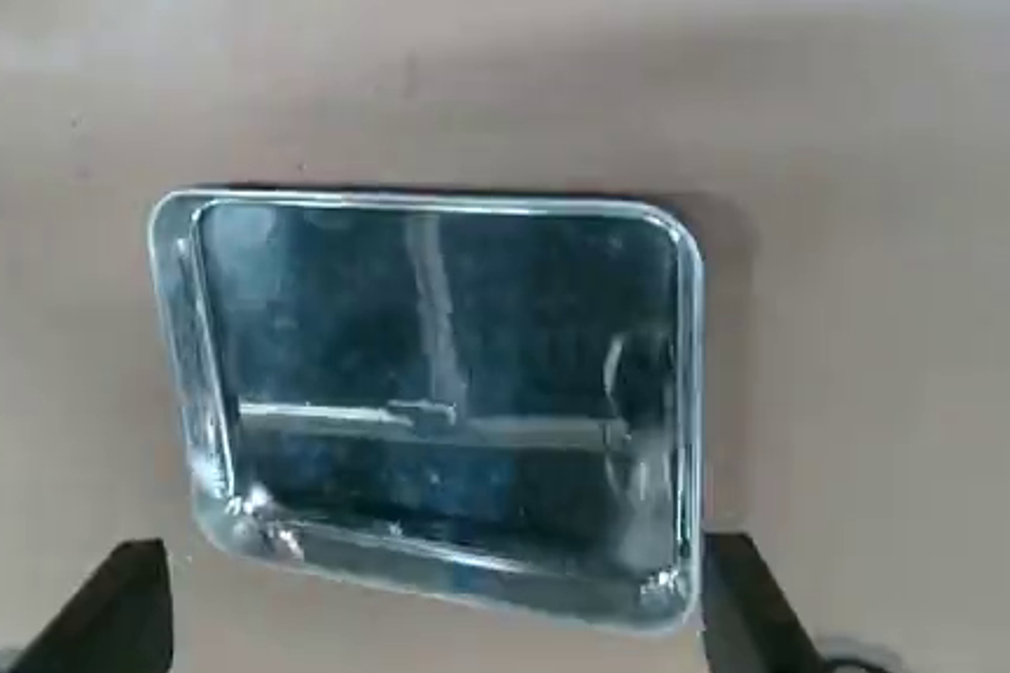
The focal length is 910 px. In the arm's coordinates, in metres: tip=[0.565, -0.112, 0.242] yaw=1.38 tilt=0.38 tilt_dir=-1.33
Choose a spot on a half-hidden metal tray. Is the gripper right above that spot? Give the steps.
Half-hidden metal tray: at (440, 389)
Where the gripper would land: (673, 206)
Gap right in the image: about -0.106 m
Gap up in the image: about -0.098 m
Image right, in the arm's axes = (cos(yaw), sin(yaw)) = (cos(1.38), sin(1.38)) = (0.190, 0.982)
Image up, in the arm's axes = (-sin(yaw), cos(yaw)) = (-0.982, 0.190)
Move = gap right * image right + gap up * image up = -0.106 * (0.190, 0.982) + (-0.098) * (-0.982, 0.190) = (0.076, -0.123) m
Target = tip + move = (0.565, -0.112) + (0.076, -0.123) = (0.641, -0.235) m
Distance to move = sqrt(0.076^2 + (-0.123)^2) = 0.145 m
Lined up (within 0.02 m)? 0.145 >= 0.02, so no
